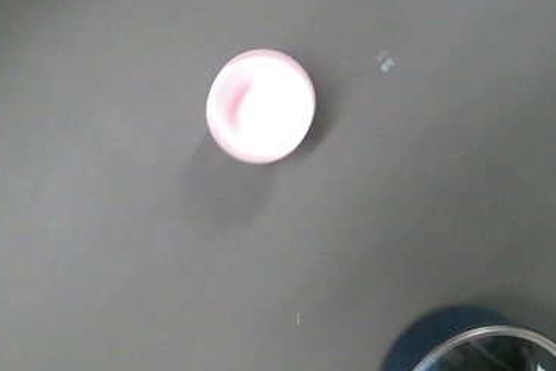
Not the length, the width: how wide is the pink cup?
The pink cup: about 3.1 inches.
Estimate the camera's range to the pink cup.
18.6 inches.
